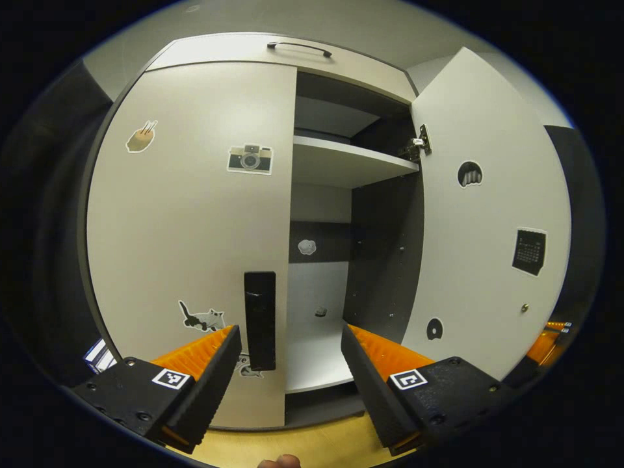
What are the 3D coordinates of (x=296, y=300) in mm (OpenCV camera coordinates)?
(-38, 192, 500)

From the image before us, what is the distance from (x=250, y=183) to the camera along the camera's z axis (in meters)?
0.21

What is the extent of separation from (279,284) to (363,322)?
0.33 m

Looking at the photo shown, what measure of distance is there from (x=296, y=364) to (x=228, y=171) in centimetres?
37.1

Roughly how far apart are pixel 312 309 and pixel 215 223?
16.09 inches

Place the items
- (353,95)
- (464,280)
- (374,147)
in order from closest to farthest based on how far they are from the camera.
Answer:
(464,280), (353,95), (374,147)

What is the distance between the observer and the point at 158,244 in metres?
0.17

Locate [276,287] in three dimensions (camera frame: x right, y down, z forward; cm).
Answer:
(-3.8, 6.6, 21.6)

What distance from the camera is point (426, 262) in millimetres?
305

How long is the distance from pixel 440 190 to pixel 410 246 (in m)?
0.12

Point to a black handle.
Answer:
[299, 47]

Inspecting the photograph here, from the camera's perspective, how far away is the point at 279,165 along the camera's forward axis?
21.3 cm

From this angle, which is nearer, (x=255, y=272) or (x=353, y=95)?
(x=255, y=272)

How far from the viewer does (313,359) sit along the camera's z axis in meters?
0.33

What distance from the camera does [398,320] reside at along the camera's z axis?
33.8 cm

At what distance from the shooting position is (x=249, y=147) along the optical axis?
0.667 feet

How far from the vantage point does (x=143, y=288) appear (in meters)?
0.17

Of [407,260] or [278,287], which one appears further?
[407,260]
